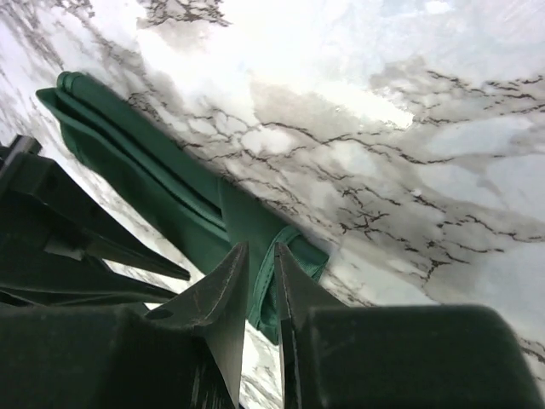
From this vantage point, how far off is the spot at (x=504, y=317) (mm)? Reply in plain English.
It's about 125 millimetres away.
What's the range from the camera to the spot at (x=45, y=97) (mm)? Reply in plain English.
Maybe 249 millimetres.
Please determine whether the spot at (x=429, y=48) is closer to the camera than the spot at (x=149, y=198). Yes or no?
Yes
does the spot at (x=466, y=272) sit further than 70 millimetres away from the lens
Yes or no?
Yes
